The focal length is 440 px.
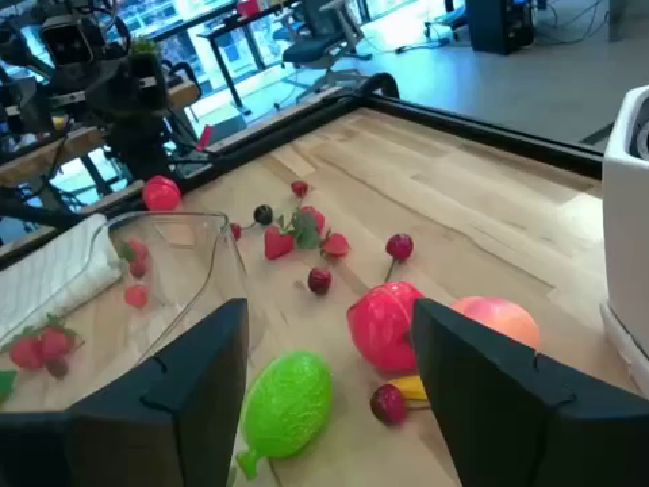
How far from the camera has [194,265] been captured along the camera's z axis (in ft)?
1.683

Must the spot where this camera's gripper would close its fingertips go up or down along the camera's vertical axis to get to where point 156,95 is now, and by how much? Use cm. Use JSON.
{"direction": "up", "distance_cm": 19.0}

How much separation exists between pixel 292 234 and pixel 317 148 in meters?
0.264

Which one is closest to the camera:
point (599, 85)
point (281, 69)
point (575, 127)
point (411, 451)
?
point (411, 451)

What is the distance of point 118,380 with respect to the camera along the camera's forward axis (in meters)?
0.064

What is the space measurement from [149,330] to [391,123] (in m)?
0.453

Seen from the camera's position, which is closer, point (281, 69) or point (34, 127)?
point (34, 127)

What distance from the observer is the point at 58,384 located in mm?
407

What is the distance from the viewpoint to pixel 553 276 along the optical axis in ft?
1.105

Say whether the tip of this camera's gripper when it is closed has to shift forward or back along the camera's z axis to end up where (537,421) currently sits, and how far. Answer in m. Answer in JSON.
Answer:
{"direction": "back", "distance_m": 0.046}

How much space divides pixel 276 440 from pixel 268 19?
4.364 m

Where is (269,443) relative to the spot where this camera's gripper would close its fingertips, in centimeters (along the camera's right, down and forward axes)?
(-3.7, 10.1, 15.0)

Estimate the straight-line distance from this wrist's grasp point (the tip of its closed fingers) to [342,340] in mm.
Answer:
245

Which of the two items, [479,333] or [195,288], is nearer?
[479,333]

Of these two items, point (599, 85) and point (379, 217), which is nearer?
point (379, 217)

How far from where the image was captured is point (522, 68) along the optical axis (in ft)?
9.937

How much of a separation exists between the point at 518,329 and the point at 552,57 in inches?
131.92

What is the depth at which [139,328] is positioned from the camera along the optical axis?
44.3 centimetres

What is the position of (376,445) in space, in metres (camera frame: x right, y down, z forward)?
(0.031, 0.123, 0.270)

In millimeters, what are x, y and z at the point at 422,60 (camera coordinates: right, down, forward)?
(859, -1618, 3919)

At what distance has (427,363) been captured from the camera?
98 millimetres

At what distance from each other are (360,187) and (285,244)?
135 mm

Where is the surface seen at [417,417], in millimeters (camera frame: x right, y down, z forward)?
(57, 108, 278)

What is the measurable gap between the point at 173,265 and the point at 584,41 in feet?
11.433

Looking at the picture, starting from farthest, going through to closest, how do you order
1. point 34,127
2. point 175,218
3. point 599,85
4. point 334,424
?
point 599,85 > point 175,218 > point 34,127 > point 334,424

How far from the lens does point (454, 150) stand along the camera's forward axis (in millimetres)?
540

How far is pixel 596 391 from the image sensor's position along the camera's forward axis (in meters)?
0.065
